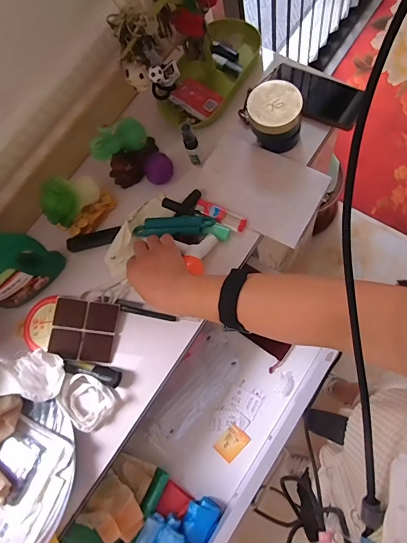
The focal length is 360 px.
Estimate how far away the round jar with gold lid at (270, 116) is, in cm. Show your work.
Edges: (274, 79), (274, 153)
Real span ≈ 11.3 cm
Span in pixels = 153 - 79 = 74 px
Distance = focal length * real span / span in pixels = 360 * 11.3 / 74 = 55.0 cm
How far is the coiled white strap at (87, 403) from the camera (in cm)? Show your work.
Edges: (63, 382), (110, 415)
Real span ≈ 8.0 cm
Span in pixels = sqrt((110 - 63)^2 + (415 - 382)^2) = 57 px
Distance = focal length * real span / span in pixels = 360 * 8.0 / 57 = 50.5 cm
